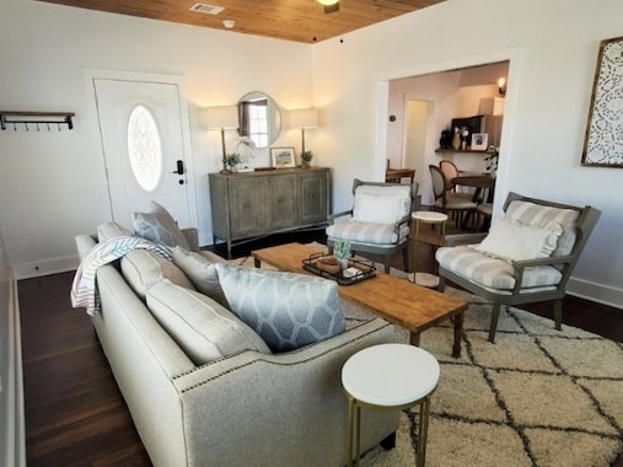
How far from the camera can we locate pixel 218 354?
1155mm

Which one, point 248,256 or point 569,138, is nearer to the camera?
point 569,138

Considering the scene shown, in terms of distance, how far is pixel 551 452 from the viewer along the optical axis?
1661 millimetres

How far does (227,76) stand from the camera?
456 cm

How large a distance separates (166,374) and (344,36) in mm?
4644

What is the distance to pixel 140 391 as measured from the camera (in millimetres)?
1417

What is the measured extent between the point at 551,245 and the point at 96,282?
2.79m

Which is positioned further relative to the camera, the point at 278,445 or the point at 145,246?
the point at 145,246

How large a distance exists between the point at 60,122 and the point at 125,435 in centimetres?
310

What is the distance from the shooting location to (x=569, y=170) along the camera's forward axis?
3.06 meters

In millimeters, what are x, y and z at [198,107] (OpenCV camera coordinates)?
(-1340, -1490, 4437)

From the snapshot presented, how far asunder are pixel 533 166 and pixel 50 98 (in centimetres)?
441

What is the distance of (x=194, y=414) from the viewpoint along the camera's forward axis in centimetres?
101

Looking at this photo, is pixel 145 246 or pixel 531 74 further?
pixel 531 74

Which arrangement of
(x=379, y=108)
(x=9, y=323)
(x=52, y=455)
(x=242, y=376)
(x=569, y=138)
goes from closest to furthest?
(x=242, y=376)
(x=52, y=455)
(x=9, y=323)
(x=569, y=138)
(x=379, y=108)

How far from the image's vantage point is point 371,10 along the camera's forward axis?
3.76m

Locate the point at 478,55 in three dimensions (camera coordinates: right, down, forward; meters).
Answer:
(1.51, -1.61, 3.45)

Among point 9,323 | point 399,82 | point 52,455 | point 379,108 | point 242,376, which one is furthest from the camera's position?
point 399,82

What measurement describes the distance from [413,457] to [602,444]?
0.83 metres

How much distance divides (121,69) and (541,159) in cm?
405

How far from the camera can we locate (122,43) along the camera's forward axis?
377 cm

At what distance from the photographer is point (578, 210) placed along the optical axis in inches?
104

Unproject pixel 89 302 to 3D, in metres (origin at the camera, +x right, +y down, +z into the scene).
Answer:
(-1.23, 0.38, 2.08)
